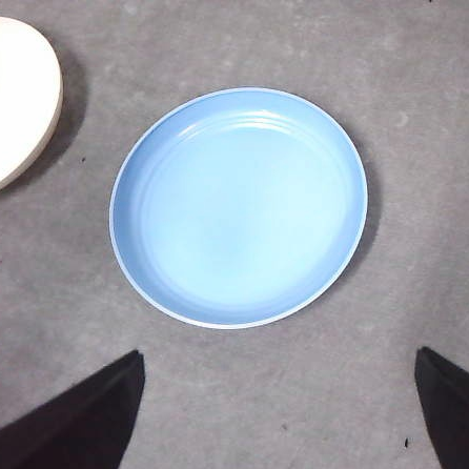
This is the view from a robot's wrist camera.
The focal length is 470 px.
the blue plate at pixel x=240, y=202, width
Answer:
Approximately 19.6 cm
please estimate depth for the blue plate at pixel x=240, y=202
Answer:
Approximately 38.2 cm
